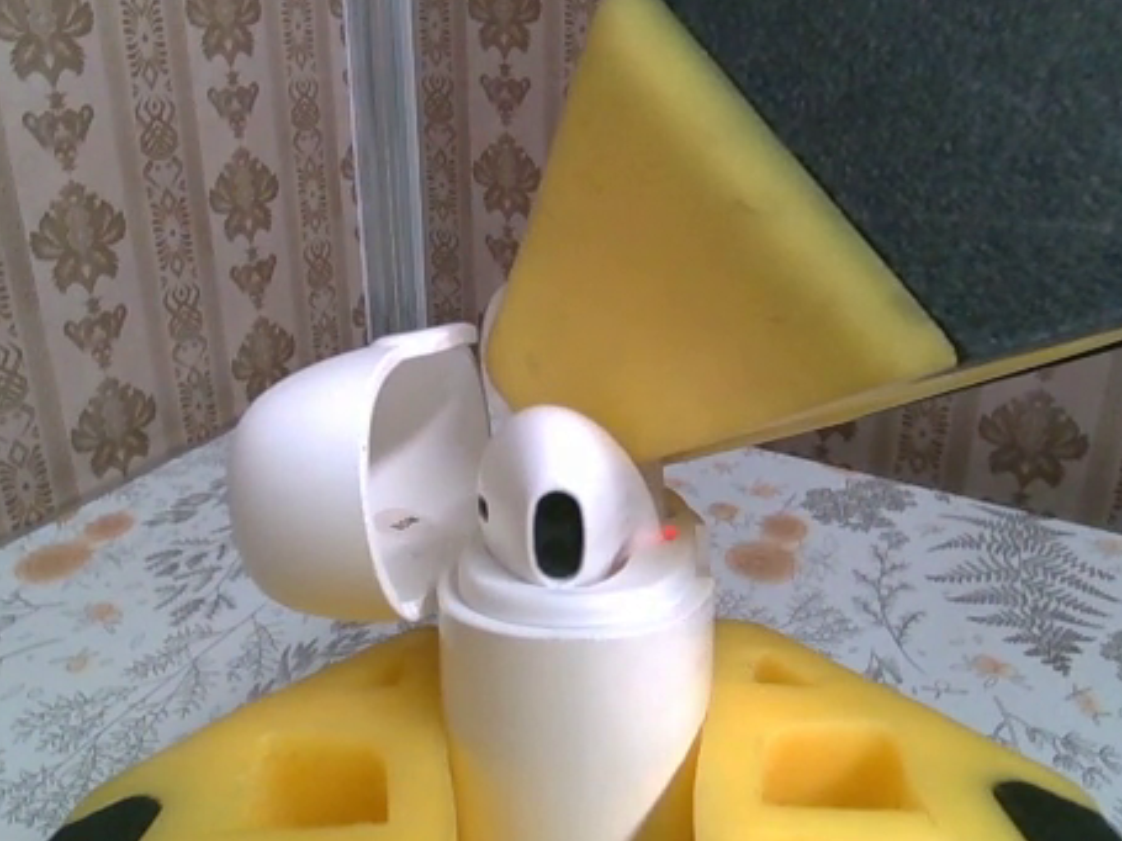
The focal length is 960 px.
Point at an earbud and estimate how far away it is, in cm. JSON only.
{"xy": [565, 501], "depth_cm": 6.5}
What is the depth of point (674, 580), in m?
0.067
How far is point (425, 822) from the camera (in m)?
0.059
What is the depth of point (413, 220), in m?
0.860
